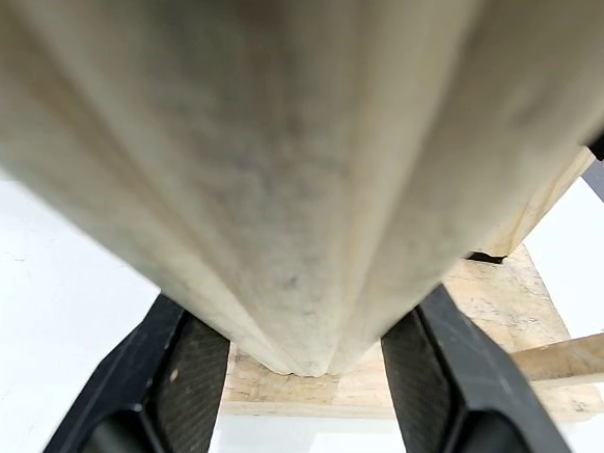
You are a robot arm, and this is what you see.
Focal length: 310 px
range to the surface at (587, 258) - 10.1 in
farther of the surface at (439, 196) and the surface at (199, 335) - The surface at (199, 335)
depth of the surface at (429, 125) - 1.5 in
the surface at (529, 266) depth (from camera) - 9.2 in
farther-by the surface at (603, 268) vs the surface at (419, 308) - 7.3 in
